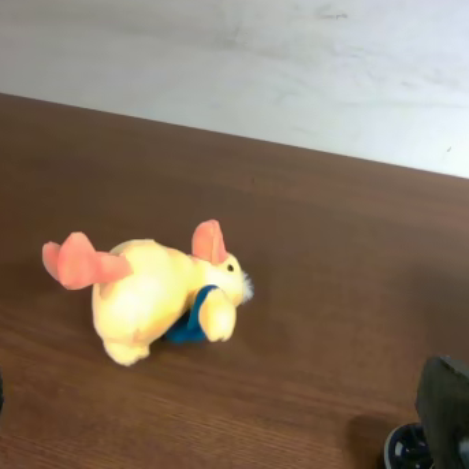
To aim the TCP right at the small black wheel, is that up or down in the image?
down
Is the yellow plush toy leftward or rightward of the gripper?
left
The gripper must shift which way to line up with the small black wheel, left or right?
right
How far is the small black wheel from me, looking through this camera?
23.8 cm
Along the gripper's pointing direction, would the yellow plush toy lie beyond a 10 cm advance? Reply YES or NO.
YES
